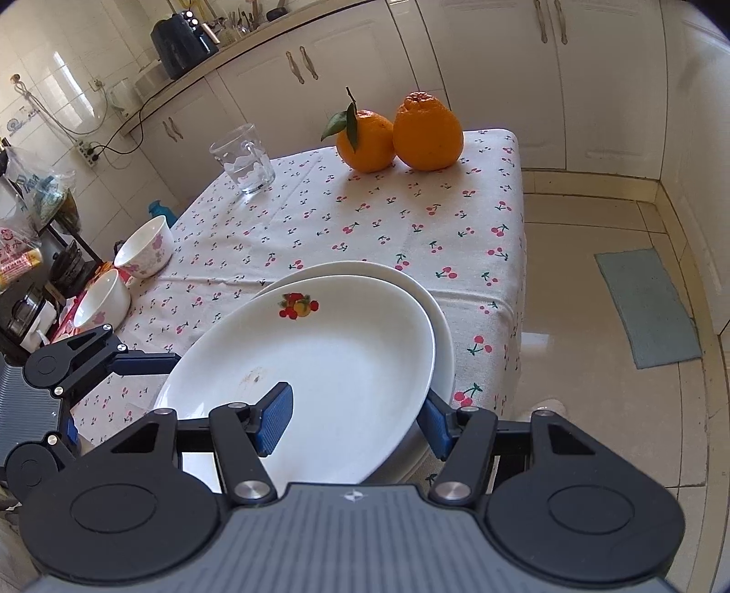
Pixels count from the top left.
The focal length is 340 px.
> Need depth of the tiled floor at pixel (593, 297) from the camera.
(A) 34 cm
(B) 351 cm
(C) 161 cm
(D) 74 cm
D
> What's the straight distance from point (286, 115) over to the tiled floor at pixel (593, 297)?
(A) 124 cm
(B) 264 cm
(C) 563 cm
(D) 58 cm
A
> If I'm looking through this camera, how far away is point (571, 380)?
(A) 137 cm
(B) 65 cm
B
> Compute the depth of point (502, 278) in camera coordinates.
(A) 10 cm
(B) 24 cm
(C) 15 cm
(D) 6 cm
B
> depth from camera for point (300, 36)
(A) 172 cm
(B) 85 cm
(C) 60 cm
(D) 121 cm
B
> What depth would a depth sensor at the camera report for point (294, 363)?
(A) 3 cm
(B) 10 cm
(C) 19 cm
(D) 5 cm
C
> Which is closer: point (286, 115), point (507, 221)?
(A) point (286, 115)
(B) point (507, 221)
B
